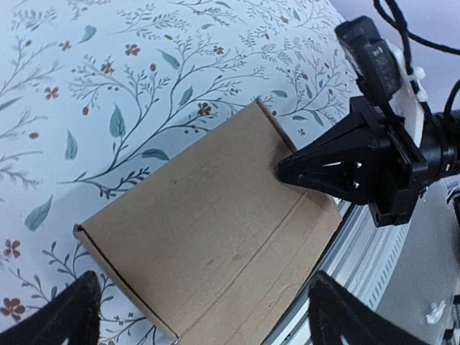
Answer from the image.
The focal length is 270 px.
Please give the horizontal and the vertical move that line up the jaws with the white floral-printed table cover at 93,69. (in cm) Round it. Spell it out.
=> Left: ten centimetres, up: six centimetres
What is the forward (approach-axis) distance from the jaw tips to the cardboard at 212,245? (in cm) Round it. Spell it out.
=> Seven centimetres
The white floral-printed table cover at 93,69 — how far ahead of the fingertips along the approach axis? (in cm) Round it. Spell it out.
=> Eighteen centimetres
